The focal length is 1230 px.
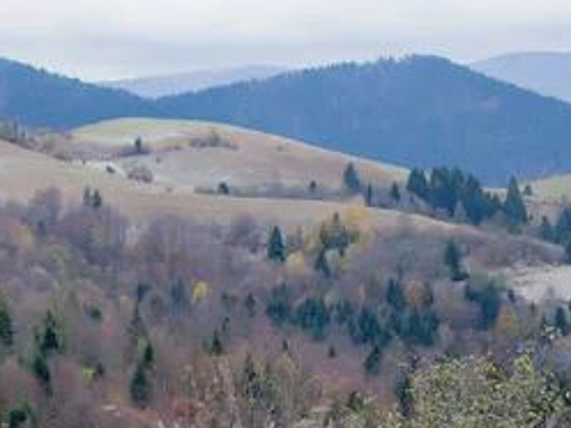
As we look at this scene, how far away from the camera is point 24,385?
252 ft

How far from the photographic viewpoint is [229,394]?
7139 millimetres

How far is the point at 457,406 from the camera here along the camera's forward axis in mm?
22093

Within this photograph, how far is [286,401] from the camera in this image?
884 centimetres

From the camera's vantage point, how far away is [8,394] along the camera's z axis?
71.1 metres

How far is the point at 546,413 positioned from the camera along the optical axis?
22.3 meters

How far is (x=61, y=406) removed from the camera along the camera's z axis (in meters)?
75.7

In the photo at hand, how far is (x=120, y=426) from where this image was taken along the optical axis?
64.5 m

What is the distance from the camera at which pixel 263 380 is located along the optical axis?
1448 centimetres
